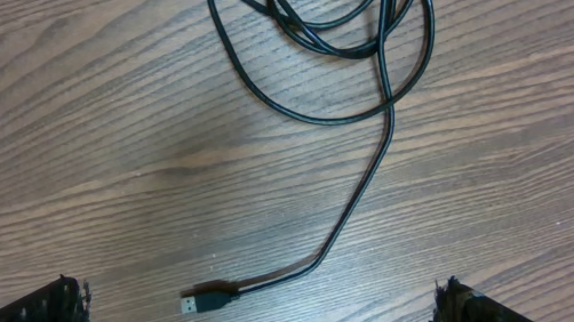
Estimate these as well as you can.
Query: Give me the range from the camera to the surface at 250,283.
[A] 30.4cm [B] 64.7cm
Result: A
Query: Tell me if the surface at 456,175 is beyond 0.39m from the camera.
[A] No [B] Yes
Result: A
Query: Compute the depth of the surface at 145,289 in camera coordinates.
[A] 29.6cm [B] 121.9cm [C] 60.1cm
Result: A
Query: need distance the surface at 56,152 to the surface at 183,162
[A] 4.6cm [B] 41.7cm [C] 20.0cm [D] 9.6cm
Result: D
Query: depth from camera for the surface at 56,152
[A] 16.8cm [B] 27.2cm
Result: B
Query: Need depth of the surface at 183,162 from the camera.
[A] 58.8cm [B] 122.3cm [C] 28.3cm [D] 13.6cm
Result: C
